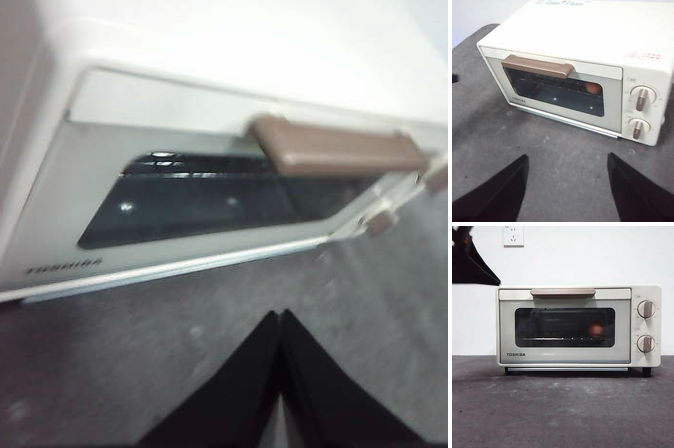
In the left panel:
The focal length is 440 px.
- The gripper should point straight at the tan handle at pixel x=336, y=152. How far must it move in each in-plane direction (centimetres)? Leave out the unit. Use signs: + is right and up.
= +2.6, +2.6
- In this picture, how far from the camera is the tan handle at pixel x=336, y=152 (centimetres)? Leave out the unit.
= 21.1
